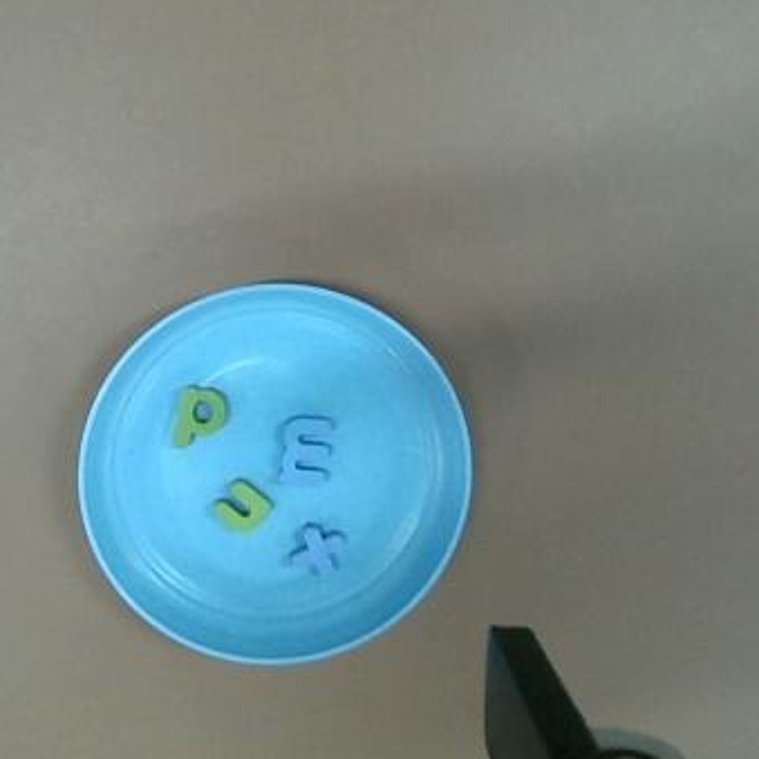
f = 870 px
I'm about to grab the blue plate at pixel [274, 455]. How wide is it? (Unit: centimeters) 20
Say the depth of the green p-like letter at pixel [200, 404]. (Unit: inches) 18
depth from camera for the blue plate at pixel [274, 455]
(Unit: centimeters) 46
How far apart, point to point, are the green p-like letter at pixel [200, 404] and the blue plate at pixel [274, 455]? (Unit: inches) 2
